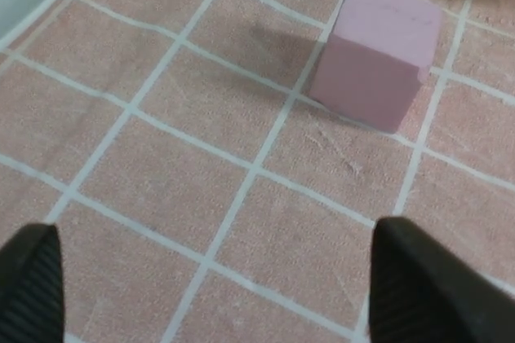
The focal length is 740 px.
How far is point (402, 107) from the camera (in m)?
0.26
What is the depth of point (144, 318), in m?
0.21
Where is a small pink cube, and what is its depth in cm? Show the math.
Location: (377, 55)
Opposite edges: (329, 37), (428, 75)
Apparent span = sqrt((428 - 329)**2 + (75 - 37)**2) = 106 px
Real span ~ 3.5 cm
Distance = focal length * real span / apparent span = 740 * 3.5 / 106 = 24.4 cm
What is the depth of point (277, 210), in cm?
24.0
